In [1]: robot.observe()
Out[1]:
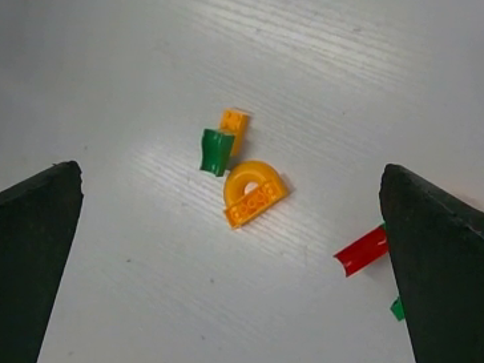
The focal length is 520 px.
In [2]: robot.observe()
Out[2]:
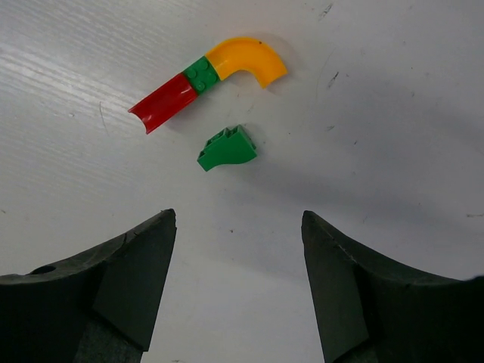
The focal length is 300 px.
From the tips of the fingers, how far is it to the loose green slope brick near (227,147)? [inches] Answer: 1.8 in
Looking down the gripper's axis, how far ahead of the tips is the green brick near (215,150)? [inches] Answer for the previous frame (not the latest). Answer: 5.2 in
